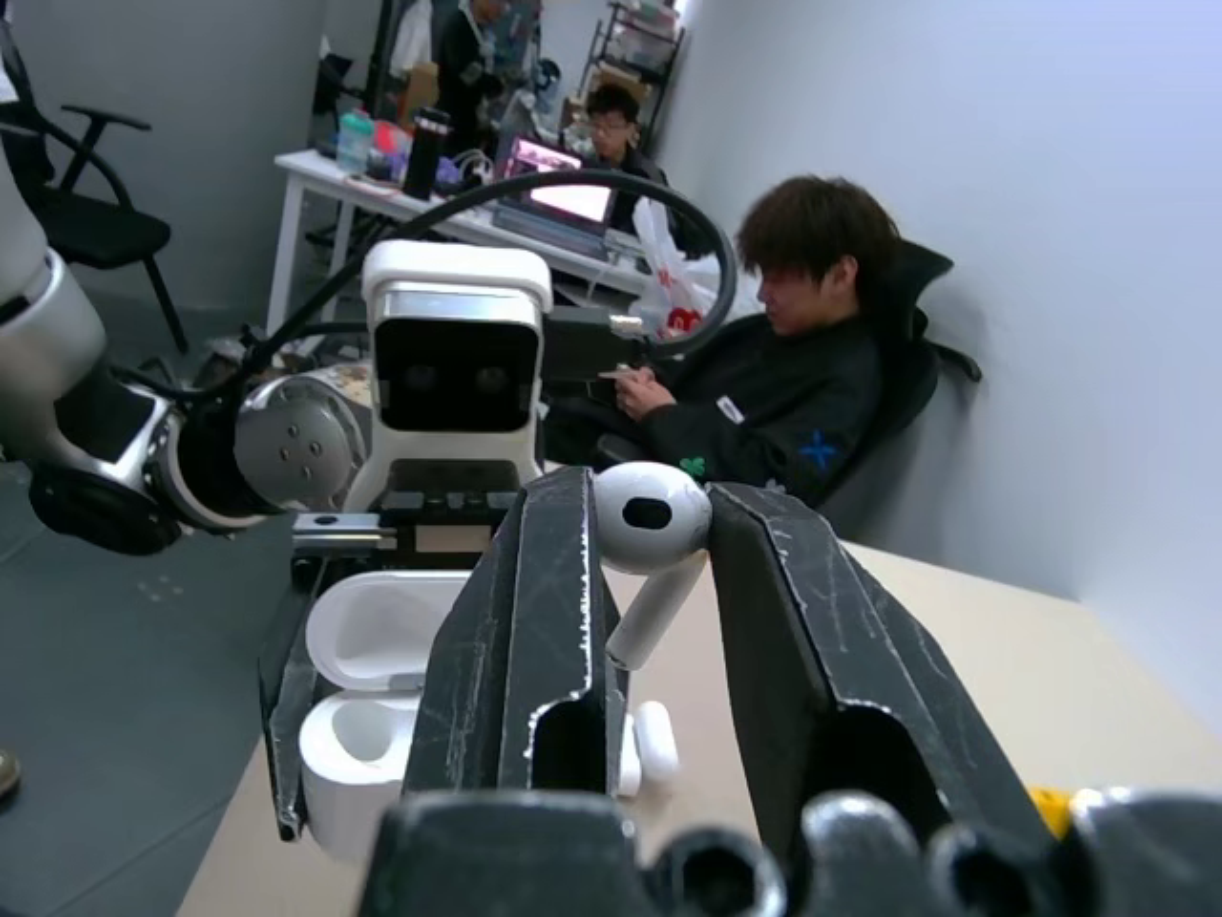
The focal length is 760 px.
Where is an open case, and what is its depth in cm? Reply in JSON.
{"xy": [382, 700], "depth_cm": 13.1}
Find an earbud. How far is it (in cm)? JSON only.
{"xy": [648, 526], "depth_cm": 10.0}
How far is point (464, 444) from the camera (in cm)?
20.5
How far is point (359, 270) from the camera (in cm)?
24.3
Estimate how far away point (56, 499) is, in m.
0.321
